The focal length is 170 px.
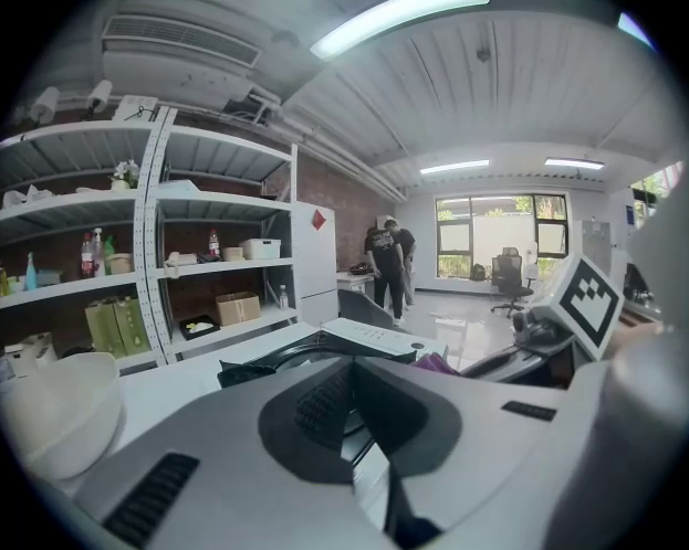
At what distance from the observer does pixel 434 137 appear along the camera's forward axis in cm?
201.2

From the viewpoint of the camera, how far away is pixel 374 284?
2495mm

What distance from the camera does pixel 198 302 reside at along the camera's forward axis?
120.8 centimetres

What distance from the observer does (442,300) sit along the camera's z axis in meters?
3.50

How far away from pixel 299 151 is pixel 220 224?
150.4 centimetres

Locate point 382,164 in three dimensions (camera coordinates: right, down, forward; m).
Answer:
(0.679, -2.045, 2.702)

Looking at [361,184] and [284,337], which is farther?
[361,184]

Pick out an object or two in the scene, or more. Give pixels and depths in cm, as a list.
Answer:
- stove [367,336]: 31.5 cm

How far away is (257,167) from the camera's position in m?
1.25

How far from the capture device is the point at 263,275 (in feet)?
5.49

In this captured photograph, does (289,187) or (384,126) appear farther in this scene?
(384,126)

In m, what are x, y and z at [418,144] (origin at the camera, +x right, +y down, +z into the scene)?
(1.225, -2.204, 2.239)

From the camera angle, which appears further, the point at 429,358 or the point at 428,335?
the point at 428,335

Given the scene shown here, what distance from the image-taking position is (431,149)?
7.026 ft

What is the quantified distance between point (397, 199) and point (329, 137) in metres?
2.58

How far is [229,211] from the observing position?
1.15 m

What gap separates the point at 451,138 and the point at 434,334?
3.04 m

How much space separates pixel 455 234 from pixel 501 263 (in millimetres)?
1704
